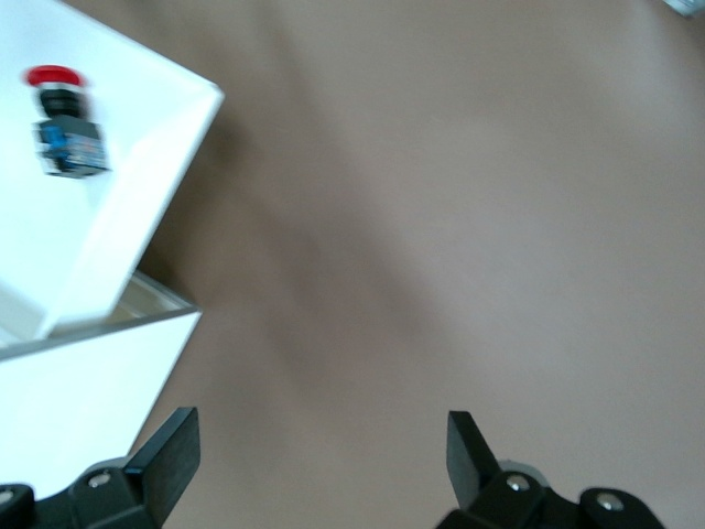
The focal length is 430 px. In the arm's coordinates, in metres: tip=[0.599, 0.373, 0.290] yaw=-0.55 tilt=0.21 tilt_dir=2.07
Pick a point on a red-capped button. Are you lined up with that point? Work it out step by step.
Red-capped button: at (50, 72)
Where the gripper would land: (391, 318)
Gap right in the image ≈ -0.238 m
Gap up in the image ≈ 0.204 m
Image right, in the arm's axes = (cos(yaw), sin(yaw)) = (cos(-0.55), sin(-0.55)) = (0.853, -0.523)
Image up, in the arm's axes = (-sin(yaw), cos(yaw)) = (0.523, 0.853)
Move = gap right · image right + gap up · image up = -0.238 · (0.853, -0.523) + 0.204 · (0.523, 0.853) = (-0.096, 0.298) m
Target = tip + move = (0.599, 0.373) + (-0.096, 0.298) = (0.503, 0.671) m
Length of the move = √((-0.096)² + 0.298²) = 0.313 m
Lined up (within 0.02 m)? 0.313 ≥ 0.02, so no
